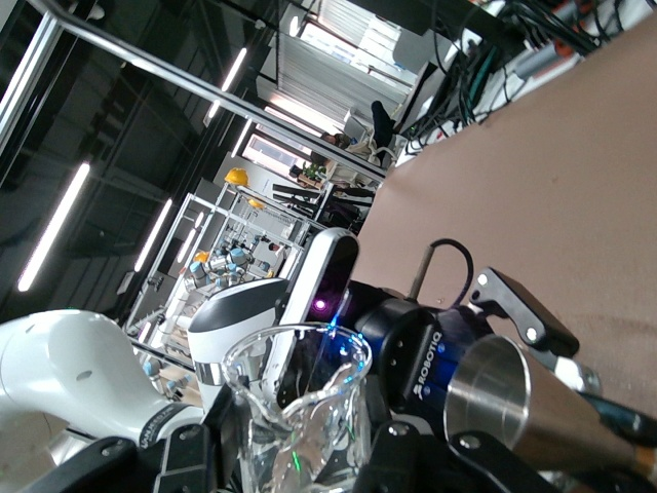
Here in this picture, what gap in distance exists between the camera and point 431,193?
2.666 feet

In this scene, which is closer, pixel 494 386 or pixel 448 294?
pixel 494 386

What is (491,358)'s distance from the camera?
152 mm

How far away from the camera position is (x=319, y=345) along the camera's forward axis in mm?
165

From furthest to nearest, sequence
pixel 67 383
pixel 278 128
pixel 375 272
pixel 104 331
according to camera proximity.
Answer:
pixel 278 128
pixel 375 272
pixel 104 331
pixel 67 383

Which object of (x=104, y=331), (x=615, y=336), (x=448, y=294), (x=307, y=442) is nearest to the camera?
(x=307, y=442)

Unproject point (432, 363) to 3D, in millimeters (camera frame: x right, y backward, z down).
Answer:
(62, -240, 69)

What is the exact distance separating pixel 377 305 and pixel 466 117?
65.9 centimetres

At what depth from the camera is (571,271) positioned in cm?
34.9

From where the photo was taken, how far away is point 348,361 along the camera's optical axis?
0.160 m

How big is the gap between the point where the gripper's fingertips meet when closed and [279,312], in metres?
0.100

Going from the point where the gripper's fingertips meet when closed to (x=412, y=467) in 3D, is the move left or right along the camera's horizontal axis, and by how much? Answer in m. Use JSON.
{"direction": "right", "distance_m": 0.030}

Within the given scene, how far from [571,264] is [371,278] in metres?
0.618

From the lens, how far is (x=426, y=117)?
1.026 metres

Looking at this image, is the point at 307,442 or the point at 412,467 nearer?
the point at 412,467

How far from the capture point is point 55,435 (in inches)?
20.79

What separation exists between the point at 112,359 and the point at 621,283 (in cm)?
47.8

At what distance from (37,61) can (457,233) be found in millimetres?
1342

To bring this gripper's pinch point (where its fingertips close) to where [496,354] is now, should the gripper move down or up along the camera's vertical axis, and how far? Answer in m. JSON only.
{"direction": "up", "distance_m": 0.020}

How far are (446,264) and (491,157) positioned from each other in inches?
7.26

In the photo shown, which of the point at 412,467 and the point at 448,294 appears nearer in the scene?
the point at 412,467

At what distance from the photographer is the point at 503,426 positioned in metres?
0.136

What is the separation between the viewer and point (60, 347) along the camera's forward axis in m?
0.401

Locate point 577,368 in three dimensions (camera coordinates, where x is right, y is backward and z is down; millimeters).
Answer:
(106, -170, 52)

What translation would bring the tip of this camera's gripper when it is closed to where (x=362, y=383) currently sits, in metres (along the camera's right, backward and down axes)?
(0.022, 0.024, -0.012)

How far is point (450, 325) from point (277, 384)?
12.2 centimetres

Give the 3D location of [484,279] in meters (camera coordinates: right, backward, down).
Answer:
(0.088, -0.229, 0.018)
